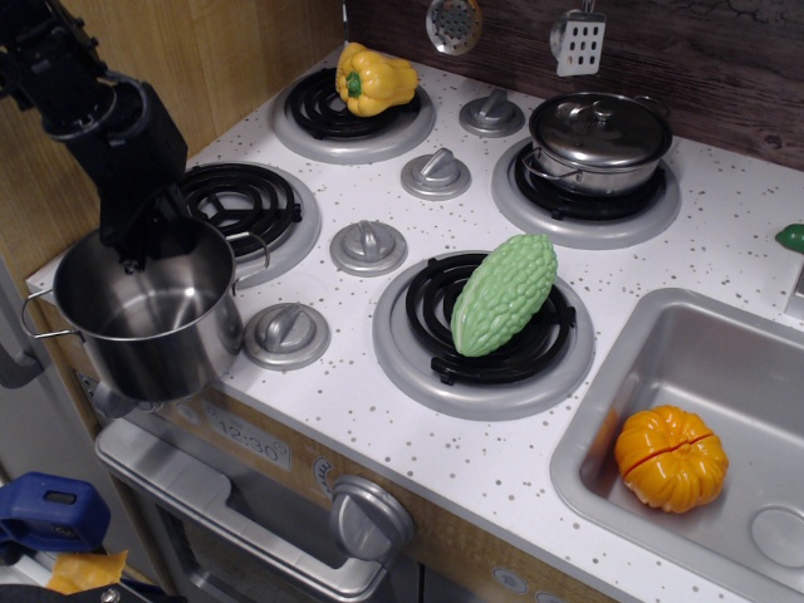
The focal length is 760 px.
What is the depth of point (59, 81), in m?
0.35
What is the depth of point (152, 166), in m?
0.40
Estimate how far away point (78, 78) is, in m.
0.36
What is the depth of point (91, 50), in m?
0.36
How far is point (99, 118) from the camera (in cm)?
37.1
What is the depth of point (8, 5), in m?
0.30
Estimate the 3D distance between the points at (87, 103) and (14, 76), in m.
0.03
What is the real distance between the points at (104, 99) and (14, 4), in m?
0.08
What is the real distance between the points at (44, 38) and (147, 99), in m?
0.05
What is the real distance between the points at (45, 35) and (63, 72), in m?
0.02
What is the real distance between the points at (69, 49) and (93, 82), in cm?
2.1
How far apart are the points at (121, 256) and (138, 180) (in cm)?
4.2
